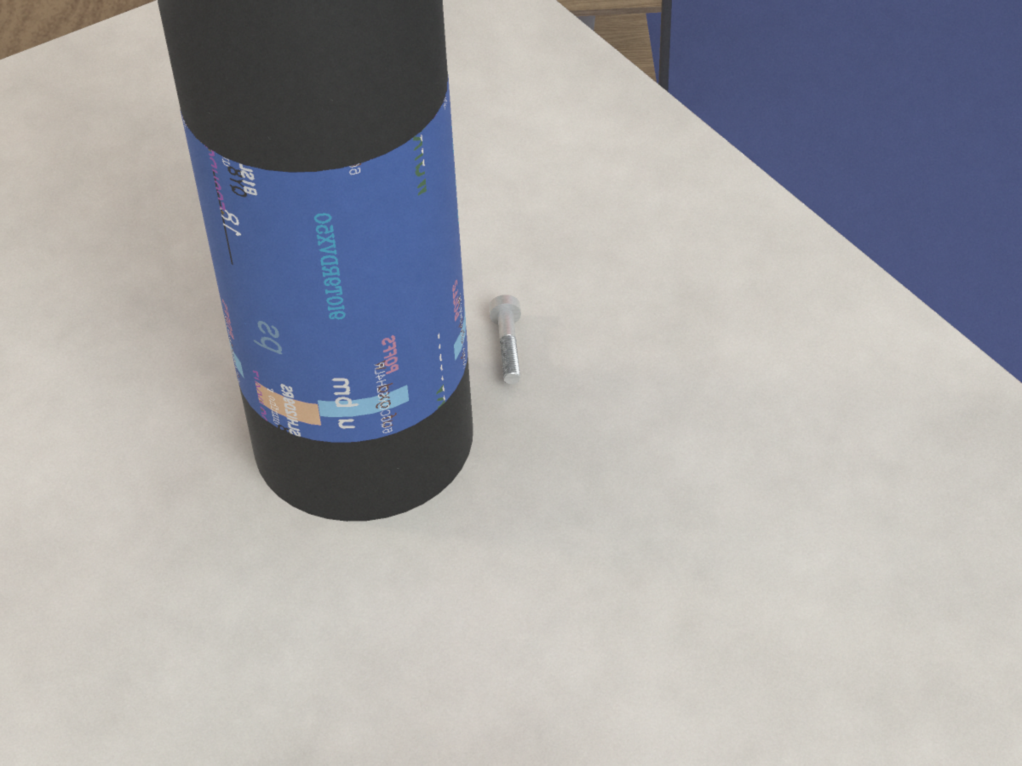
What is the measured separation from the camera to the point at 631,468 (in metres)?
0.591

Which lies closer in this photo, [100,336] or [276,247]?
[276,247]

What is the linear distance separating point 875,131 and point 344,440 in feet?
5.127

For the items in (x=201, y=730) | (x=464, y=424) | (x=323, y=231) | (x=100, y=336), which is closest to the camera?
(x=323, y=231)

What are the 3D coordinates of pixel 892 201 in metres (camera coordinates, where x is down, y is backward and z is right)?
(-0.200, -1.926, 0.419)

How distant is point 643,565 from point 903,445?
0.103m

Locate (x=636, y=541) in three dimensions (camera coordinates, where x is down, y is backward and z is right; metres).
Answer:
(0.052, -0.570, 0.041)

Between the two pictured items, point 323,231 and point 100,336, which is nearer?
point 323,231

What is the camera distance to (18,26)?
35.10 inches

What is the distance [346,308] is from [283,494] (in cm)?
10.0

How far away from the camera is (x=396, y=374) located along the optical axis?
53.4 cm

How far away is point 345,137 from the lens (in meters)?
0.464

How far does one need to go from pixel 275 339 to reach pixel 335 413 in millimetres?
33

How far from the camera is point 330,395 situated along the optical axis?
534 millimetres

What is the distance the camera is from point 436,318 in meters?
0.532

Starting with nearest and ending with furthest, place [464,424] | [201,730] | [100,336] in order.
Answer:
[201,730], [464,424], [100,336]

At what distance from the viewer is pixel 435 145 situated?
49.1 centimetres

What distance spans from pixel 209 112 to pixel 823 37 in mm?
1764

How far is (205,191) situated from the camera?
497 millimetres

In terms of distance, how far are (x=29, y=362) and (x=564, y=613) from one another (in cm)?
22.3

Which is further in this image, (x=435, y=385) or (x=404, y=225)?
(x=435, y=385)

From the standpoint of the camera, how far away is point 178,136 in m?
0.721

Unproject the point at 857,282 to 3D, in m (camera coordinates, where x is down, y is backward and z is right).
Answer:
(-0.037, -0.650, 0.128)
